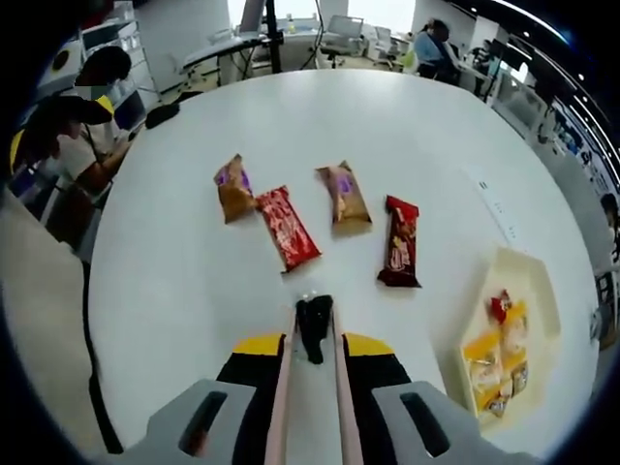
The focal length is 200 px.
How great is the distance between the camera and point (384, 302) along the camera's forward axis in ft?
0.51

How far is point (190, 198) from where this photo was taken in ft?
0.67

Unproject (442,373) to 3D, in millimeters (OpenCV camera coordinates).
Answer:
(110, 114, 122)

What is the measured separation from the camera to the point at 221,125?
0.911 feet

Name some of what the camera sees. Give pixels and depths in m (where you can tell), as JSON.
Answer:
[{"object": "seated person", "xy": [74, 126]}, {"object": "dark red pack", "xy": [399, 241], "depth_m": 0.164}, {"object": "brown pack", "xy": [344, 194], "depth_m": 0.181}, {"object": "cream container", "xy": [537, 291]}, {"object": "small paper strip", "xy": [489, 199]}, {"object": "brown-purple pack", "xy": [233, 187], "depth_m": 0.177}]

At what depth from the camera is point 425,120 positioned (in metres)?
0.30

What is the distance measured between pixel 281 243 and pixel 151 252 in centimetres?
15.1

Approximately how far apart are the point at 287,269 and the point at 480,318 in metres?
0.18

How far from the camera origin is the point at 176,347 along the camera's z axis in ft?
0.43

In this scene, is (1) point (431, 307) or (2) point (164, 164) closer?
(1) point (431, 307)

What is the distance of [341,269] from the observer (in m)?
0.17

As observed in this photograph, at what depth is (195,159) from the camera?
0.782 feet

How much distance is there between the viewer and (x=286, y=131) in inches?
10.19

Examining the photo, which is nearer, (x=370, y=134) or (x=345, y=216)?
(x=345, y=216)

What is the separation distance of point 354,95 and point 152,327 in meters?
0.48

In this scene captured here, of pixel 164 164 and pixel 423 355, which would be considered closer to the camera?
pixel 423 355

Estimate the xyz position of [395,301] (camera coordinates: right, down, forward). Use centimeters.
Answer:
(6.8, 5.1, 15.4)

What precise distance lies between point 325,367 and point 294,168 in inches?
7.90
